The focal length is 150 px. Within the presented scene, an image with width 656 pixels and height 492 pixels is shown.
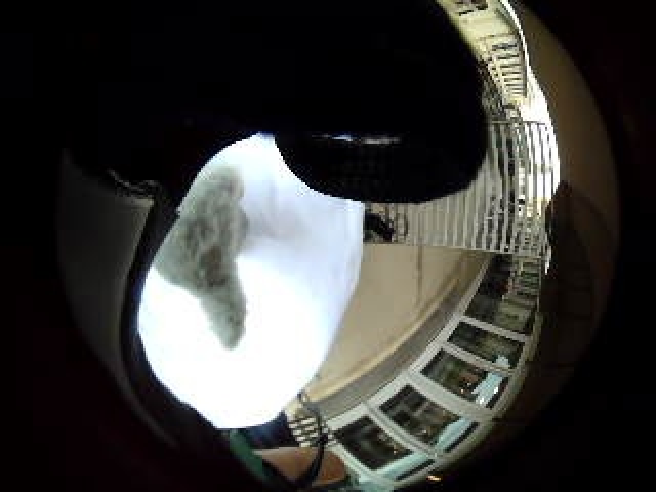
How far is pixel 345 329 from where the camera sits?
1560mm

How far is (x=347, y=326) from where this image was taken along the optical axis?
61.43 inches
